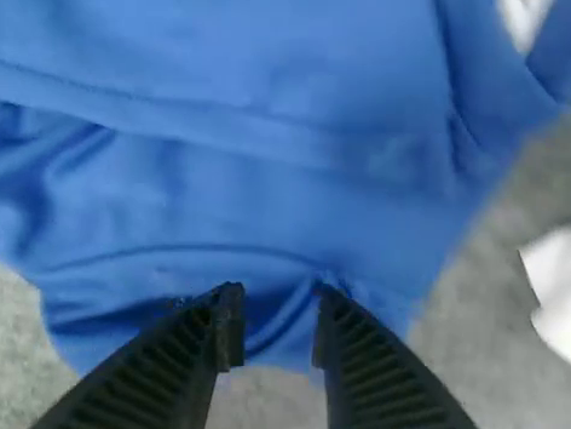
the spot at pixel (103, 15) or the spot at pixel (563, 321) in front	the spot at pixel (103, 15)
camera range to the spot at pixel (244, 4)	0.14 meters
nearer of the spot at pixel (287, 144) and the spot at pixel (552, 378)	the spot at pixel (287, 144)
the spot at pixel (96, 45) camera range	0.14 meters
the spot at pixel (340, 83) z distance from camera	0.15 meters
